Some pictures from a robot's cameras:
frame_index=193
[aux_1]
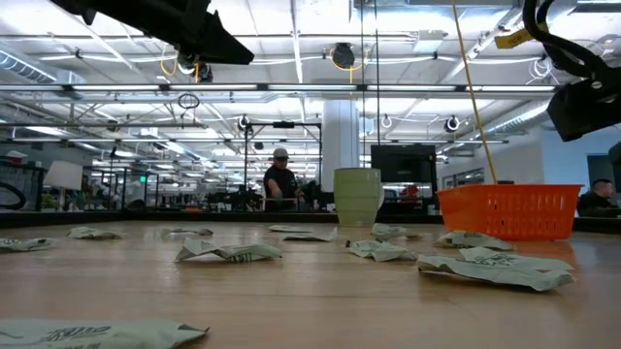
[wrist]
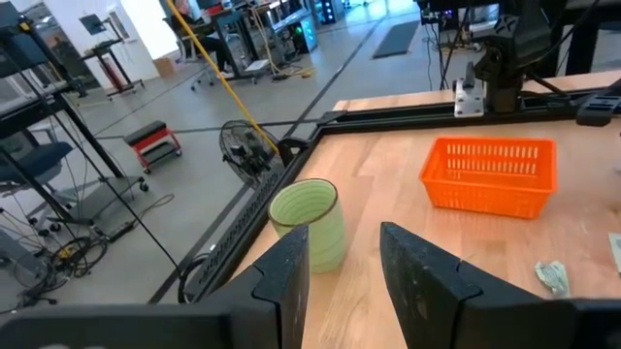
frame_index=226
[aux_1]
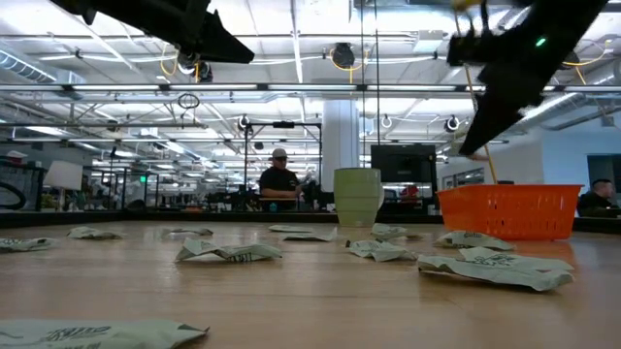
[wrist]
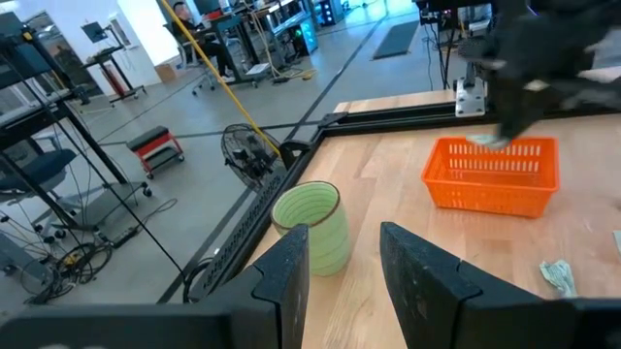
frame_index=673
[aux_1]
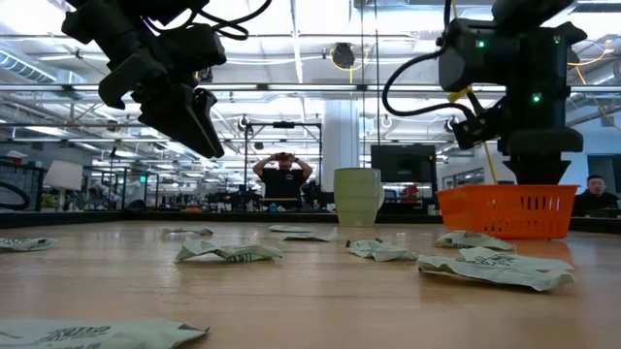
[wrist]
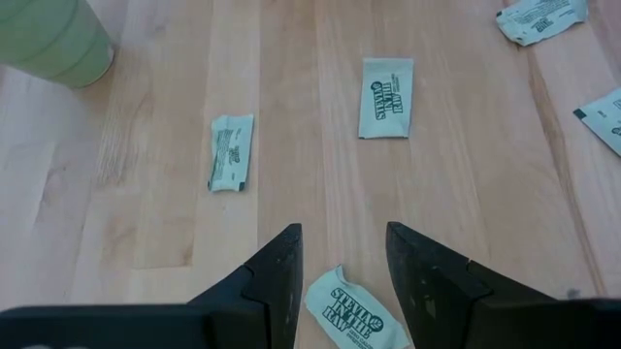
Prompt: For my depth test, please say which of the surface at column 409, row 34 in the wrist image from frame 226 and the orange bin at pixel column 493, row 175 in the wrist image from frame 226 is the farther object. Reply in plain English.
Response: It's the surface at column 409, row 34 in the wrist image from frame 226.

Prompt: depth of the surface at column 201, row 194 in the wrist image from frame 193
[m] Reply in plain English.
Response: The camera is 2.50 metres from the surface at column 201, row 194 in the wrist image from frame 193.

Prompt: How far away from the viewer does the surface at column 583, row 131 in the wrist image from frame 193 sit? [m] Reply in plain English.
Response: Estimated at 0.49 metres.

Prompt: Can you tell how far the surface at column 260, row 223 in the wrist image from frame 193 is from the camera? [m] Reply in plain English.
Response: That's 0.52 metres.

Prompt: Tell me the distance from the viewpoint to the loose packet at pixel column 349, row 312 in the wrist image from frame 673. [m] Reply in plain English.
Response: It's roughly 0.18 metres from the lens.

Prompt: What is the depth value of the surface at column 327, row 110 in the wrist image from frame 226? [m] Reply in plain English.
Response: About 3.31 metres from the camera.

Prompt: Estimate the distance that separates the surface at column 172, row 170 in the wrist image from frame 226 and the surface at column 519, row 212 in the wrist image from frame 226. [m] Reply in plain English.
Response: About 3.25 metres, straight-line.

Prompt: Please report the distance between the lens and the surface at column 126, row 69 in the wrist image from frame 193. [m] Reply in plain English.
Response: Approximately 5.72 metres.

